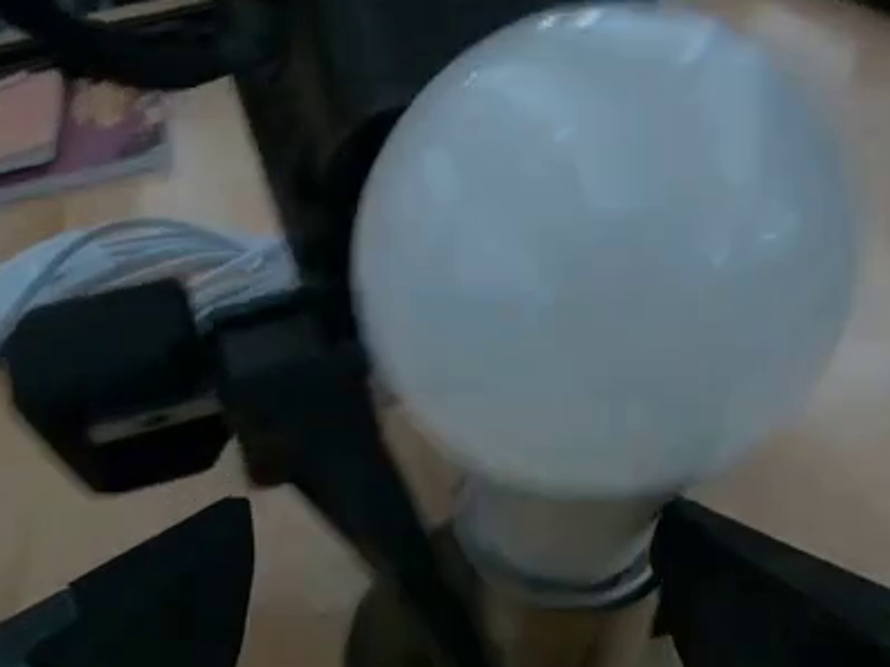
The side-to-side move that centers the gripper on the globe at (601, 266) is 1 cm right.
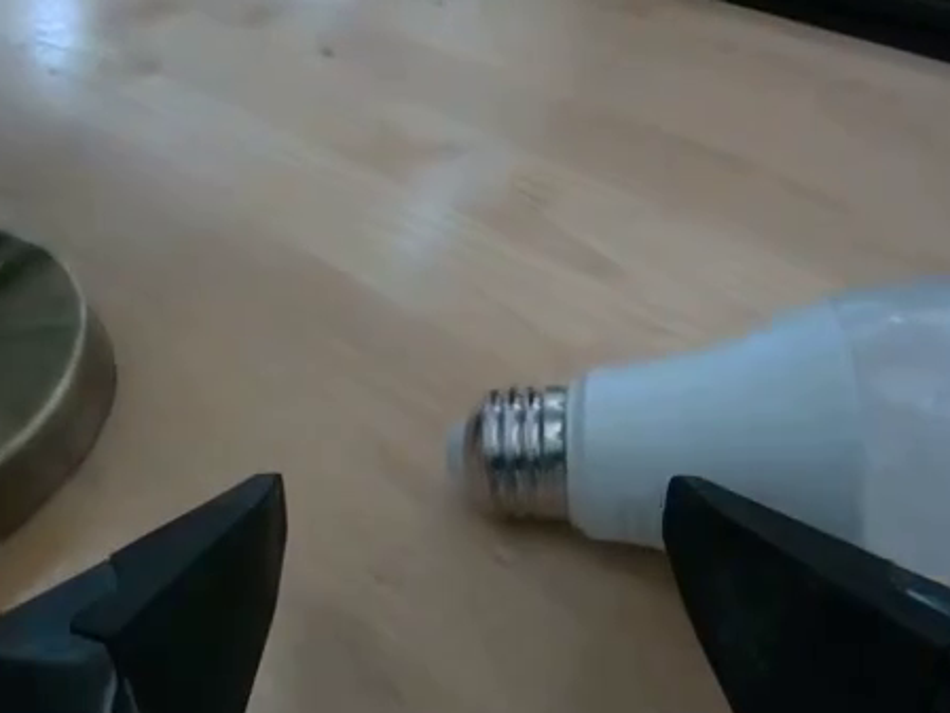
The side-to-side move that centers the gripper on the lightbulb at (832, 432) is 5 cm right.
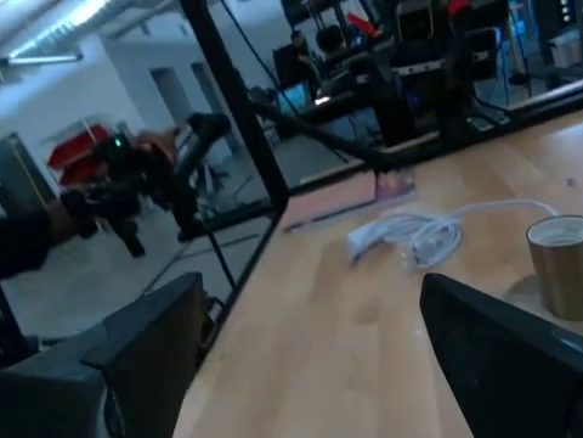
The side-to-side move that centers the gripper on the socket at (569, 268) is 18 cm right.
